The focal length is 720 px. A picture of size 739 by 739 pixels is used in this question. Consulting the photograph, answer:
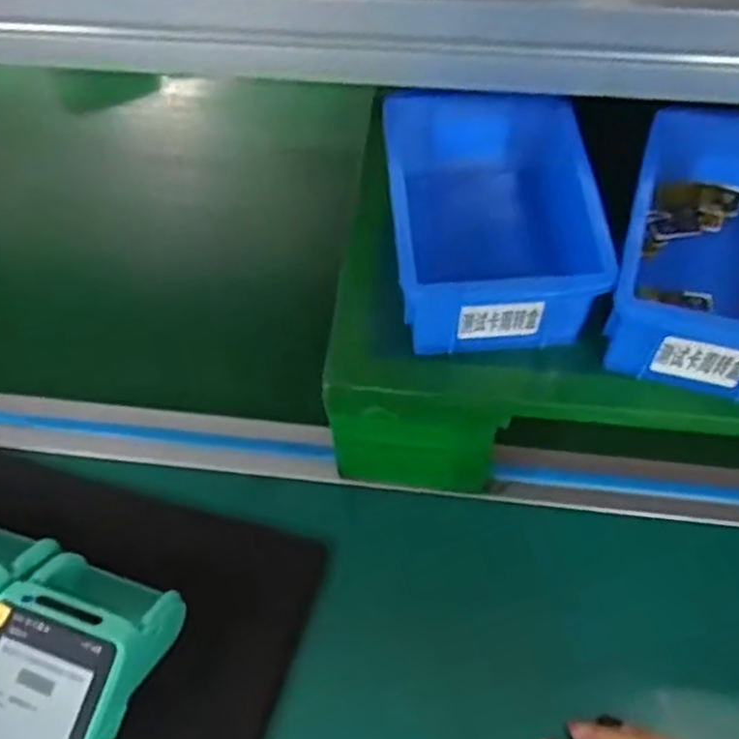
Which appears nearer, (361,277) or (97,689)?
(97,689)

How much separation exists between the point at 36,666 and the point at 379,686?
0.594 feet

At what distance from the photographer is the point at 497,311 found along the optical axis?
0.35 meters

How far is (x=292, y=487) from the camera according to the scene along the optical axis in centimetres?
45.9

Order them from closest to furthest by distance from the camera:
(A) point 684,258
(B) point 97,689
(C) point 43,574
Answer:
(B) point 97,689 < (C) point 43,574 < (A) point 684,258

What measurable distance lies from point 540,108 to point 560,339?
0.409ft

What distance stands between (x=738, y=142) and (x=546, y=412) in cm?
17.8

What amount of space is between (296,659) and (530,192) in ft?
0.97

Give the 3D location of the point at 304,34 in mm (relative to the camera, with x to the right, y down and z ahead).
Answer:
(-42, -209, 499)

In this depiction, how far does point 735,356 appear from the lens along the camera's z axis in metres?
0.33

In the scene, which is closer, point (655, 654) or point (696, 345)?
point (696, 345)

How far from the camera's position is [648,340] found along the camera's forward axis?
0.34 m

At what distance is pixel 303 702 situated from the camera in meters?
0.38

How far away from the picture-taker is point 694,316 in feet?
1.09

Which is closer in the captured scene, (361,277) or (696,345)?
(696,345)

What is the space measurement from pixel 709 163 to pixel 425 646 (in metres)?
0.31

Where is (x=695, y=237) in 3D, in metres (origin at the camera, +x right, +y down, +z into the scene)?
(0.177, -0.068, 0.412)

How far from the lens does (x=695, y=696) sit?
1.354ft

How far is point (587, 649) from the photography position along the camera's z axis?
0.41 meters

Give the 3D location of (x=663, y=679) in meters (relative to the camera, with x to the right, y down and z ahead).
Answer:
(0.177, 0.187, 0.413)

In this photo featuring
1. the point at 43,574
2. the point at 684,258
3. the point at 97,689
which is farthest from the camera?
the point at 684,258

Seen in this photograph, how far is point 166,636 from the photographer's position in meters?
0.36

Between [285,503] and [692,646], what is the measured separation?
0.27m
